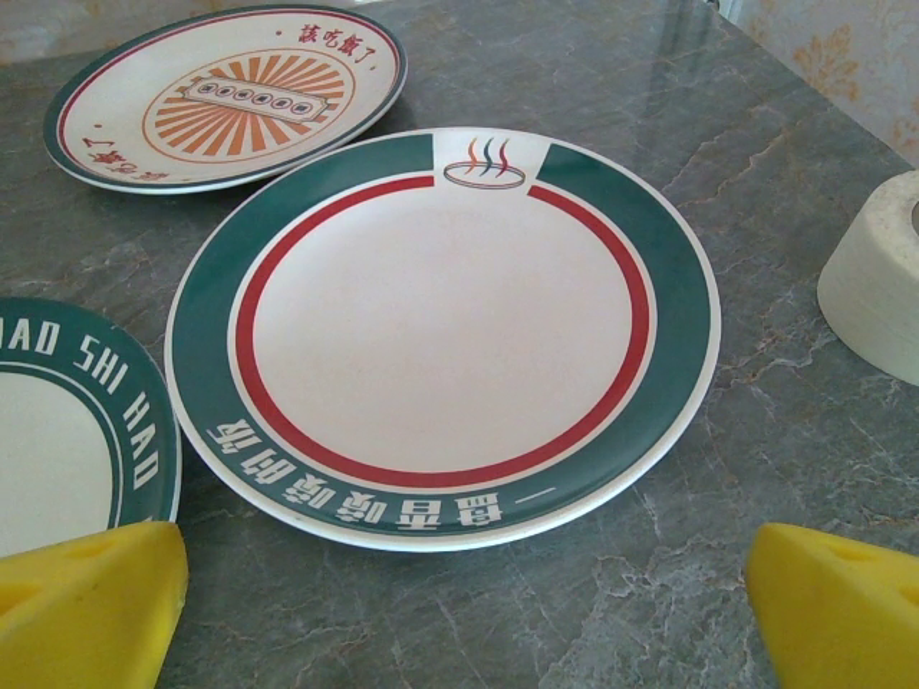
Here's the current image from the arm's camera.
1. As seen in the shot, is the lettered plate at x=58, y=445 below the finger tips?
No.
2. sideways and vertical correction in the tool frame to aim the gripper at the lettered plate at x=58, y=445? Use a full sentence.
The in-plane displacement from the gripper axis to the lettered plate at x=58, y=445 amounts to 0.127 m to the left and 0.032 m down.
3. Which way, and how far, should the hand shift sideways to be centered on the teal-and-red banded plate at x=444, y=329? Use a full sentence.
The lateral move that lines the hand up with the teal-and-red banded plate at x=444, y=329 is 0.008 m to the left.
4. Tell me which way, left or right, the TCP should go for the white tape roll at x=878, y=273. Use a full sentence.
From the hand's current position, the white tape roll at x=878, y=273 is to the right.
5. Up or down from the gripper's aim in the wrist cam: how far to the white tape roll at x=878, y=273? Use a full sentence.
On the wrist cam picture, the white tape roll at x=878, y=273 is away from where the fingers aim, vertically, by 0.017 m up.
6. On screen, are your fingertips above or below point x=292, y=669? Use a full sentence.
The fingertips appear above point x=292, y=669 in the picture.
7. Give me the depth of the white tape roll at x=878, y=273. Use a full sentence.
Relative to the camera, the white tape roll at x=878, y=273 sits at a depth of 0.168 m.
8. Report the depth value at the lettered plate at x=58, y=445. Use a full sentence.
In this image, the depth of the lettered plate at x=58, y=445 is roughly 0.172 m.
